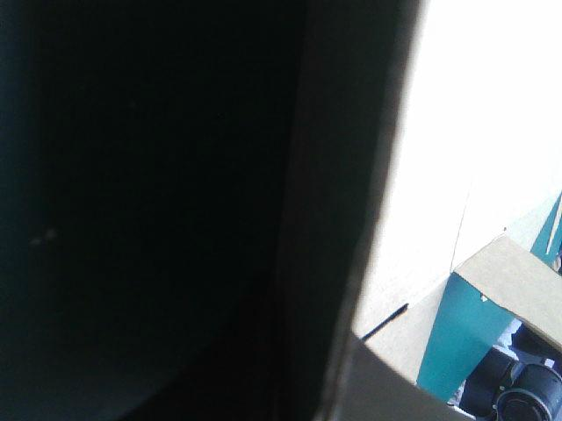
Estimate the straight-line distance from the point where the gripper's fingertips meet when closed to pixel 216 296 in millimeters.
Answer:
24

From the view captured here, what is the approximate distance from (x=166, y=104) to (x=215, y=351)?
5.3cm

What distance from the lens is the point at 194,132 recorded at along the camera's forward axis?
105 millimetres

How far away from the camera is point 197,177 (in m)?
0.110

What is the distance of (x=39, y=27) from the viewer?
0.074 m

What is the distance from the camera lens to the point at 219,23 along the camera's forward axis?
9.9 centimetres

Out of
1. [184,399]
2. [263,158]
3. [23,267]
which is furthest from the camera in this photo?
[263,158]

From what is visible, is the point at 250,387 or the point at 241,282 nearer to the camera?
the point at 250,387

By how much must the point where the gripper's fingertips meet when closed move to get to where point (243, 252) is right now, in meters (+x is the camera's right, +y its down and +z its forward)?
(-0.012, -0.012, 0.015)

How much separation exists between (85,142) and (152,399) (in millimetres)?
50

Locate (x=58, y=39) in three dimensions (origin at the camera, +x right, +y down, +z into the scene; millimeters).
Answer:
(-38, -26, 77)

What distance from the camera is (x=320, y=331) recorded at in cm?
8.6

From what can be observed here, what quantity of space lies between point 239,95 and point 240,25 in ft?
0.054

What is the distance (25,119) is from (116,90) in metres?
0.017

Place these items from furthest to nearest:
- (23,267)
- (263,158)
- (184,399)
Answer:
1. (263,158)
2. (23,267)
3. (184,399)

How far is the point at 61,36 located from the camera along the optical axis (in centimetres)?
7.7

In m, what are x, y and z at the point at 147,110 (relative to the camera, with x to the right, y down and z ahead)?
(-0.028, -0.017, 0.094)

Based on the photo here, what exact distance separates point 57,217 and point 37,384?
1.62 inches

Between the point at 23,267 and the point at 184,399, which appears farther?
the point at 23,267

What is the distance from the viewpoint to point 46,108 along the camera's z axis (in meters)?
0.079

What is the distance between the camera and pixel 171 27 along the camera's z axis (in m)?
0.091

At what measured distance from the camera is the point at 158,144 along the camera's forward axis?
0.099m

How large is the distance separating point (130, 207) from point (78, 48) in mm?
36

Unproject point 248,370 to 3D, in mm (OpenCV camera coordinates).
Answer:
(-5, 30, 72)
